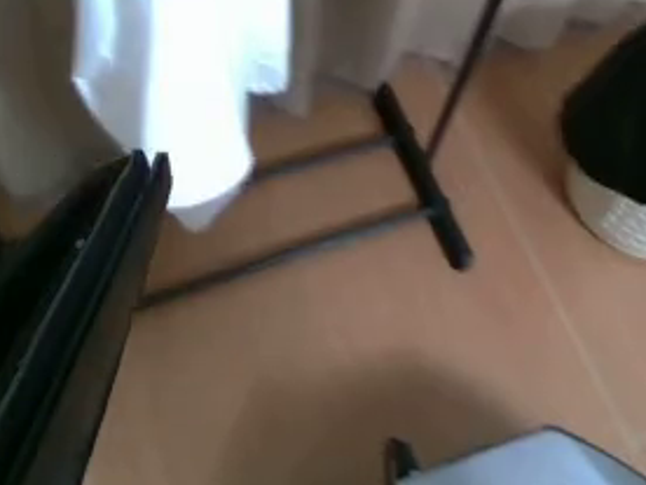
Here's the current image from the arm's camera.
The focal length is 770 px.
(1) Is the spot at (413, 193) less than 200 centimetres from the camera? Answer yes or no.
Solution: Yes
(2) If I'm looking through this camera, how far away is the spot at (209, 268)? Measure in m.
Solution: 1.348 metres, roughly.
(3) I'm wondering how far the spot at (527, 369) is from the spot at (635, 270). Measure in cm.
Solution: The distance is about 30.5 centimetres.
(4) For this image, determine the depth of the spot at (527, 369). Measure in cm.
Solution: About 132.3 centimetres.
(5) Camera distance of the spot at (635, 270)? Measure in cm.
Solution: Somewhere near 141.9 centimetres.
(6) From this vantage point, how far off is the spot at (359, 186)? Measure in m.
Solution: About 1.442 metres.
